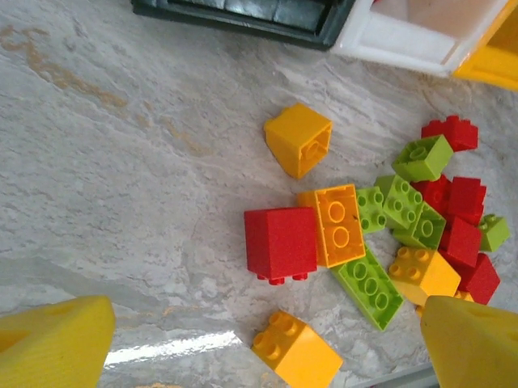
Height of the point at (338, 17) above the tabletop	1.8 in
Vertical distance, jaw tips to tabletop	4.1 in
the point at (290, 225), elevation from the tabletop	1.2 in
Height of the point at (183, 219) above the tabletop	0.0 in
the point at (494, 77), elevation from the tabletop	1.3 in
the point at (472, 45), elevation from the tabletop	2.0 in
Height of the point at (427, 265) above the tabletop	1.2 in
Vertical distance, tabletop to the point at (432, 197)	0.8 in
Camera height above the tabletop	7.4 in
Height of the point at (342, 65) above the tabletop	0.0 in
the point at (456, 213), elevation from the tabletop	1.2 in
